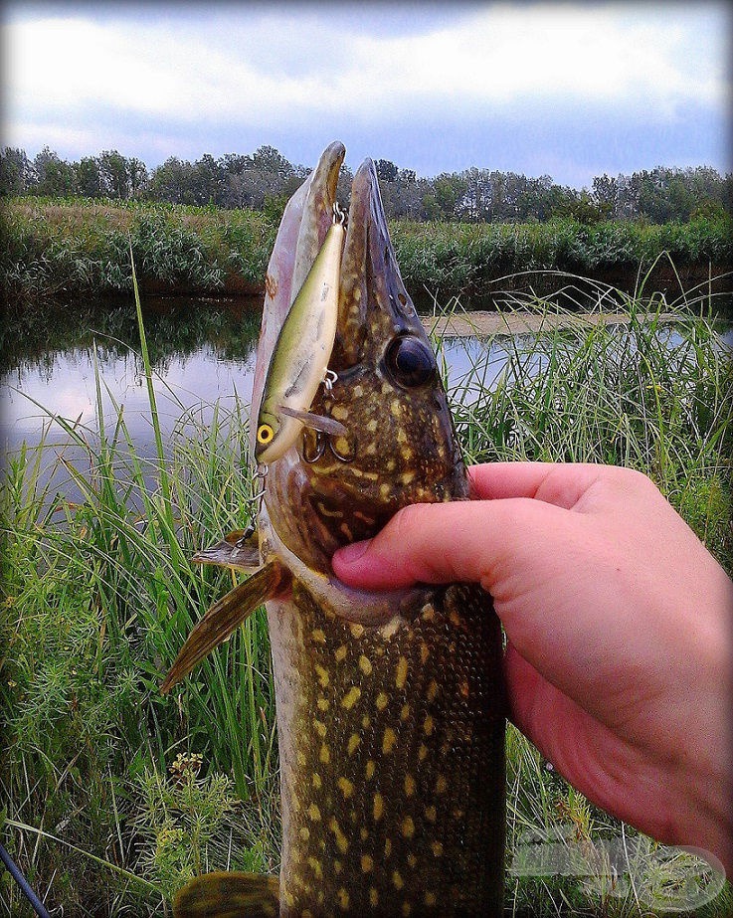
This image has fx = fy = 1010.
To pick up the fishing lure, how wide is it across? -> 1.6 centimetres
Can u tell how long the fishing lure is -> Approximately 7.6 centimetres.
